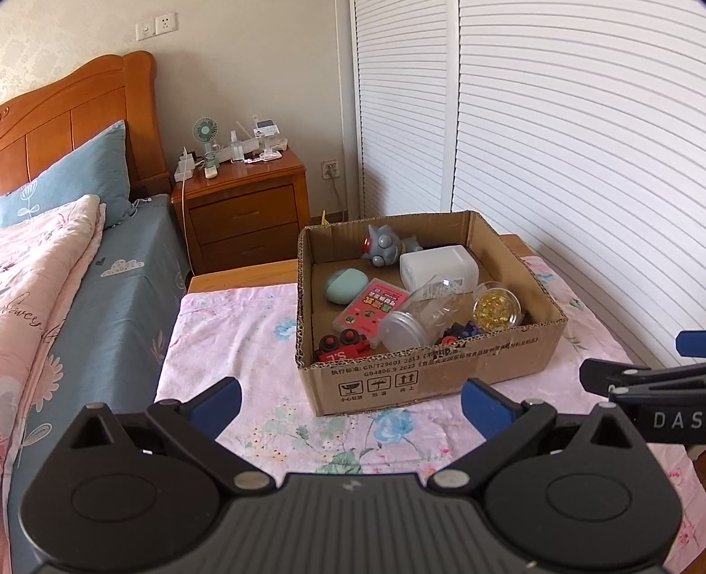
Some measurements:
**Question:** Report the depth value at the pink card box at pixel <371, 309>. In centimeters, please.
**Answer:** About 37.4 cm.

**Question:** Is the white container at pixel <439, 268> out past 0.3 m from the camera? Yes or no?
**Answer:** Yes.

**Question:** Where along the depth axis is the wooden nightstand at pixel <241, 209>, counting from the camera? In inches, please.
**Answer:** I'd say 43.8 in.

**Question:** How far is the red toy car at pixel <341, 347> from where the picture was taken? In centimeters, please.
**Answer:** It's about 31.5 cm away.

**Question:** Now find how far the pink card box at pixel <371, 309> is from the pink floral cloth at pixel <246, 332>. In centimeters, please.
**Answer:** Approximately 15.7 cm.

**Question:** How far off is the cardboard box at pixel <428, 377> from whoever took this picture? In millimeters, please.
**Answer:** 284 mm from the camera.

